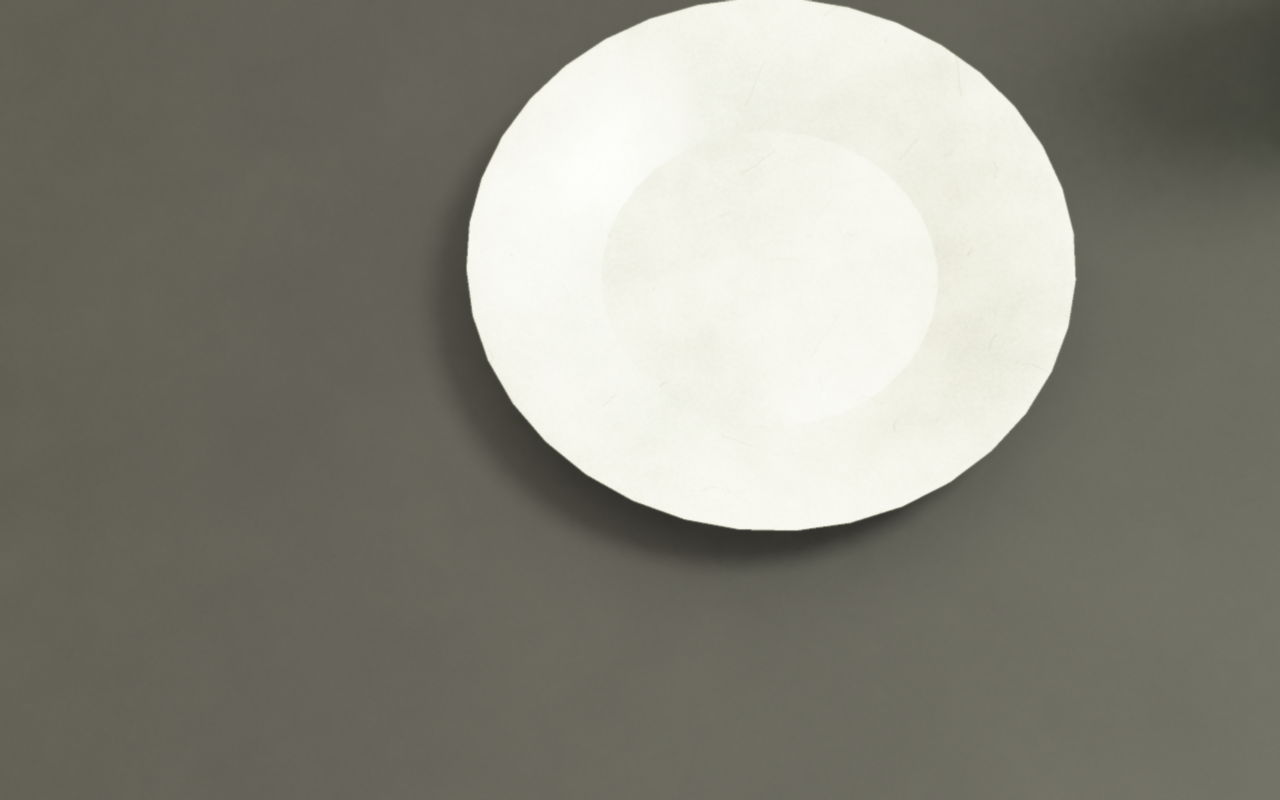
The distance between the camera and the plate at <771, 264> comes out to 0.72 metres.
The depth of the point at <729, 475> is 0.69 metres.
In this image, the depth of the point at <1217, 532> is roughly 0.69 metres.
